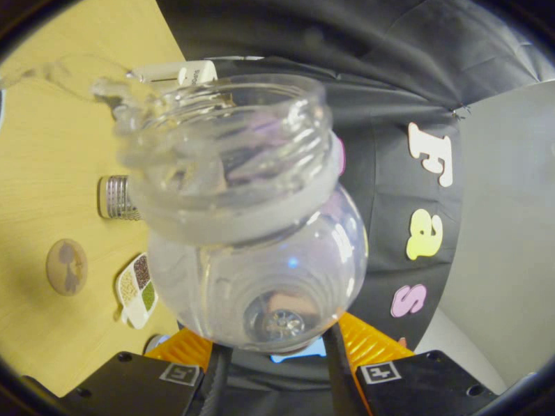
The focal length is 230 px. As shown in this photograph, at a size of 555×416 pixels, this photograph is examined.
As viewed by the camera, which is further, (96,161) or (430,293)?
(430,293)

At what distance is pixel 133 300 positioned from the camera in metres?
0.336

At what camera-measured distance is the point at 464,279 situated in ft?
3.618

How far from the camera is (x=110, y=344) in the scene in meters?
0.240

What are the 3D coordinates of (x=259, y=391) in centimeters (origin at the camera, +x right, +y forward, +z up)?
(-8.8, 69.6, -93.4)

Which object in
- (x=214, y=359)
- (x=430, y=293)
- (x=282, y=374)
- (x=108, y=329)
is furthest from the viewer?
(x=430, y=293)

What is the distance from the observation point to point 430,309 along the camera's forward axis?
87.5 centimetres

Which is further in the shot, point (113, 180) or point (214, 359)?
point (113, 180)

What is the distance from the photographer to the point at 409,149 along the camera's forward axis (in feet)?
2.859

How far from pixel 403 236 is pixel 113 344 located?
1020 mm

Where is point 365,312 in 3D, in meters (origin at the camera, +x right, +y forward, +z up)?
(0.364, 0.808, -0.494)

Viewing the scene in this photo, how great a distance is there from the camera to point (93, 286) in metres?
0.243

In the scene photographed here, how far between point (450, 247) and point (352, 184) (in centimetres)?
68.3

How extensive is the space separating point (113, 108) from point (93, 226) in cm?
22.1

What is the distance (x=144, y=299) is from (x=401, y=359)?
1.561ft

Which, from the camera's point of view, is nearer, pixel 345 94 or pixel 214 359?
pixel 214 359

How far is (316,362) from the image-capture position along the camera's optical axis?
0.747 m

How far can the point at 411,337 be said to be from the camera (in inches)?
33.71

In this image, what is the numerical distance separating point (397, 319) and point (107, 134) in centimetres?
124.4

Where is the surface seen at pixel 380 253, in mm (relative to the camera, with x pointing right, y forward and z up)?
(406, 822, -204)

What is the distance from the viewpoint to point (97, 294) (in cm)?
24.8

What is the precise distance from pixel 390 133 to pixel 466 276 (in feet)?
4.002

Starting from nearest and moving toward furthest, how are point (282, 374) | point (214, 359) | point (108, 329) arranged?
1. point (214, 359)
2. point (108, 329)
3. point (282, 374)
